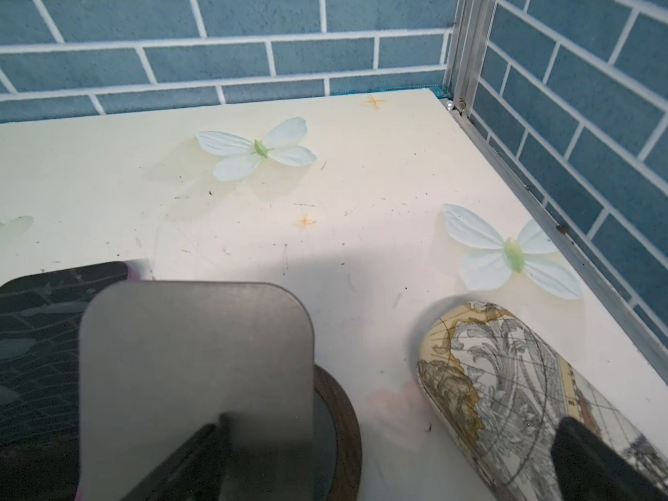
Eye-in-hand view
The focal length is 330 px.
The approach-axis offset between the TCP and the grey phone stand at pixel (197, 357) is 1.2 cm.
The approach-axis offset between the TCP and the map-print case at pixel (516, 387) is 4.6 cm.
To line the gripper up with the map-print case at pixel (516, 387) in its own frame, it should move 6.2 cm right and 3.4 cm down.
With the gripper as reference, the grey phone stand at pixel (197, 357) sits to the left.
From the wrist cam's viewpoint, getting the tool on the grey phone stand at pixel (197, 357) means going up.
